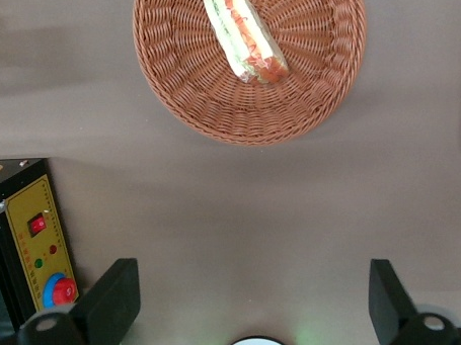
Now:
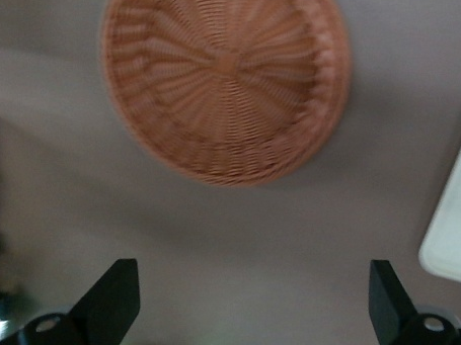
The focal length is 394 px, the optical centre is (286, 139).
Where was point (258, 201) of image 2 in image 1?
[313, 152]
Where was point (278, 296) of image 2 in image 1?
[355, 237]
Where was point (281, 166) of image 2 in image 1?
[327, 105]
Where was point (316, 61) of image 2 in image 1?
[330, 2]
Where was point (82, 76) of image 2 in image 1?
[120, 91]
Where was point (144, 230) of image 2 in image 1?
[215, 217]
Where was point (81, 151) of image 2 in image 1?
[137, 162]
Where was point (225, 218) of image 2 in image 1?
[286, 179]
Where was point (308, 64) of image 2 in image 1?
[323, 8]
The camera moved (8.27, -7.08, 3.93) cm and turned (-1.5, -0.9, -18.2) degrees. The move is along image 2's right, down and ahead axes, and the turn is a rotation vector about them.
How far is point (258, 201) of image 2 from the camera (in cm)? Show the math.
Same point in image 1: (313, 152)
Lens distortion: small
Corrected for the turn = (313, 152) rotated by (1.5, 0.9, 18.2) degrees = (315, 151)
Shift in x = 315 - 258 = 57 px
Pixels from centre = 315 - 286 = 29 px
Depth = (focal length * move right - pixels from centre * move ahead) / shift = (394 * 8.27 - 29 * 3.93) / 57 = (3258.38 - 113.97) / 57 = 3144.41 / 57 = 55.2 cm
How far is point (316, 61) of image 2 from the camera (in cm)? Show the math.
Same point in image 1: (330, 2)
Lens distortion: small
Corrected for the turn = (330, 2) rotated by (1.5, 0.9, 18.2) degrees = (379, 12)
Shift in x = 379 - 316 = 63 px
Pixels from centre = 379 - 286 = 93 px
Depth = (focal length * move right - pixels from centre * move ahead) / shift = (394 * 8.27 - 93 * 3.93) / 63 = (3258.38 - 365.49) / 63 = 2892.89 / 63 = 45.9 cm
